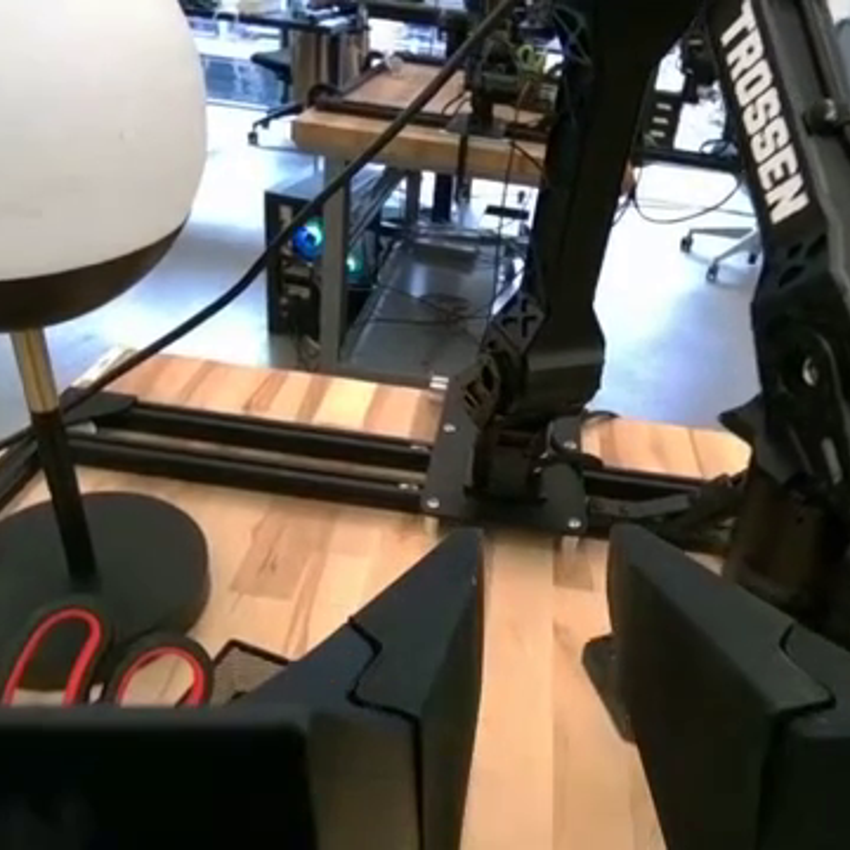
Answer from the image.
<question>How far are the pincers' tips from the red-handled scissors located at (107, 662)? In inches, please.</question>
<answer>Around 16.2 inches, I'd say.</answer>
